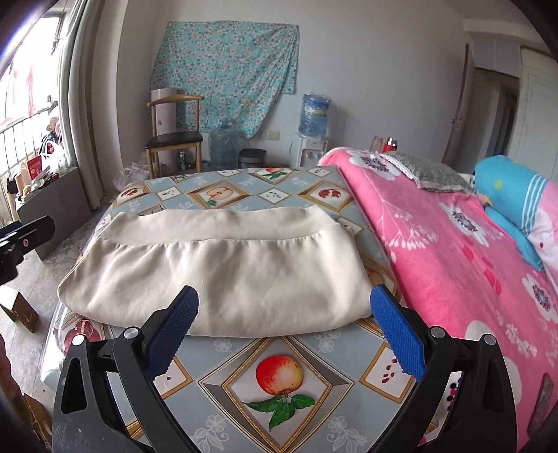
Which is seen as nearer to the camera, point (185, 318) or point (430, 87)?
point (185, 318)

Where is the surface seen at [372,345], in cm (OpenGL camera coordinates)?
(11.6, -15.5, -23.8)

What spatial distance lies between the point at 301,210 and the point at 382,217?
0.217 m

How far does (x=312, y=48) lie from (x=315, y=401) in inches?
86.42

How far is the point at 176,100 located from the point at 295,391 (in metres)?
1.771

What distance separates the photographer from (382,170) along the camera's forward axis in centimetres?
74.1

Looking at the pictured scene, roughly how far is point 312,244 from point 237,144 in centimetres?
169.4

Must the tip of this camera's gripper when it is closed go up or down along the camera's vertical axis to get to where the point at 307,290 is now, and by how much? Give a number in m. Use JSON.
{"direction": "down", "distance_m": 0.043}

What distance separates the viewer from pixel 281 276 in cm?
28.0

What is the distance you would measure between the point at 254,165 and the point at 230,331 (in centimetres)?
158.2

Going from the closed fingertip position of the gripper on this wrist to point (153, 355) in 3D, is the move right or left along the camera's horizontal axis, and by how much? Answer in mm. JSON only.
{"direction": "left", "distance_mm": 51}

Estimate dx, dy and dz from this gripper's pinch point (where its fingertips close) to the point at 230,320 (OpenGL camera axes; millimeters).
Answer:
(-61, -66, -89)

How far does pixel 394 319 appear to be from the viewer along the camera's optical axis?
82 mm

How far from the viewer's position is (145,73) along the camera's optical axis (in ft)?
3.978

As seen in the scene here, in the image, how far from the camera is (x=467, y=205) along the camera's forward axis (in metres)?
0.700

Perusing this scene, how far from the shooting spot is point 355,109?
5.803ft

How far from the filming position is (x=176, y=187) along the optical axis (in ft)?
1.783

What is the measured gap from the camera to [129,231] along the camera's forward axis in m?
0.310

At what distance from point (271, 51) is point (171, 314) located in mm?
2060

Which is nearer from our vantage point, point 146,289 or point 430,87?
point 146,289

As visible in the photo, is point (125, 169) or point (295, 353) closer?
point (295, 353)

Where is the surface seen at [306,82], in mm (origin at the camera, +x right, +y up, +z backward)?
(195, 1327, -1601)

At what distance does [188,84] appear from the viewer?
4.761ft

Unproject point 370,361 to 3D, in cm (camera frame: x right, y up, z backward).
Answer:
(10.9, -17.0, -22.1)

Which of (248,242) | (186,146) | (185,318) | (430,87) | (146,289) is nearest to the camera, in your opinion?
(185,318)

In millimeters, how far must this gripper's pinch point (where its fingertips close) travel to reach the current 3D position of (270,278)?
147

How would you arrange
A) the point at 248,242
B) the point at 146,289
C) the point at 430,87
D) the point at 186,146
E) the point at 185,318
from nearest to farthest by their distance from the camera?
the point at 185,318 < the point at 146,289 < the point at 248,242 < the point at 186,146 < the point at 430,87
